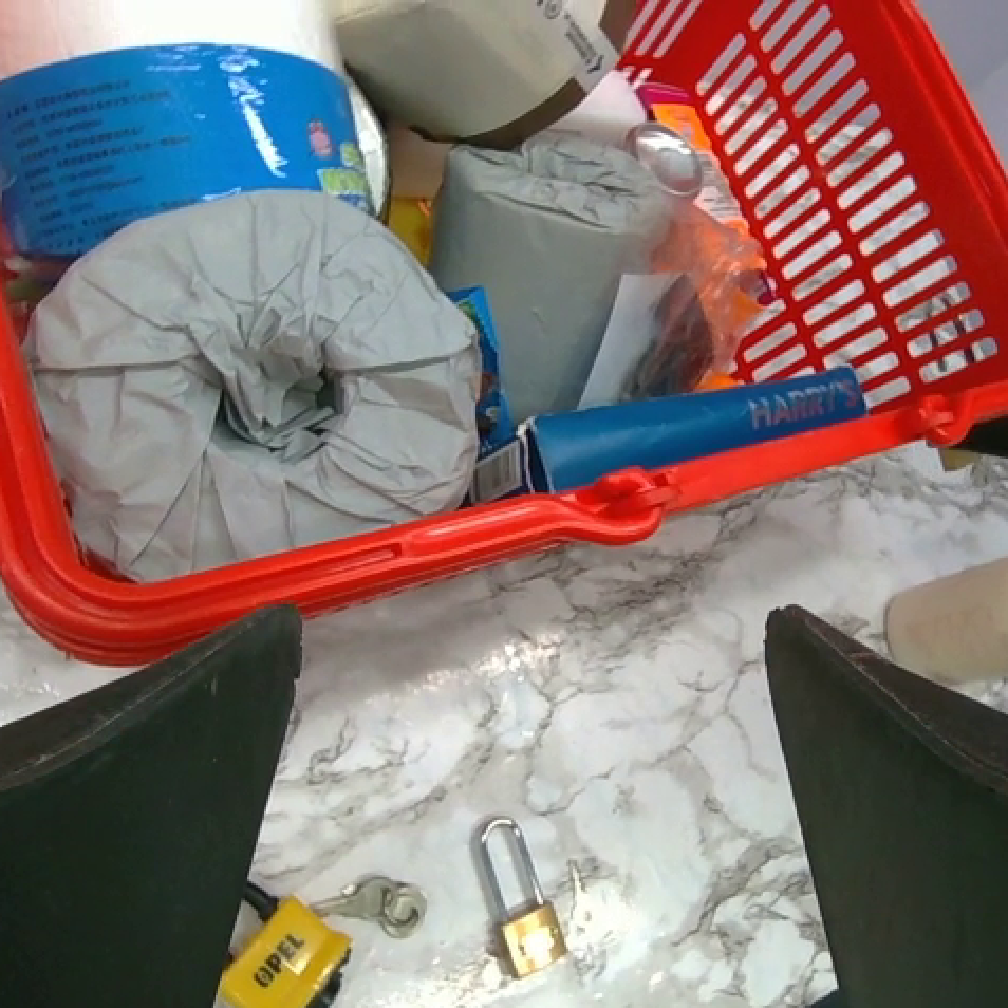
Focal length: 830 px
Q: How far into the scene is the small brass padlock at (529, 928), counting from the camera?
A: approx. 40.8 centimeters
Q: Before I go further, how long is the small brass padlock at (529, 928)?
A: approx. 7.4 centimeters
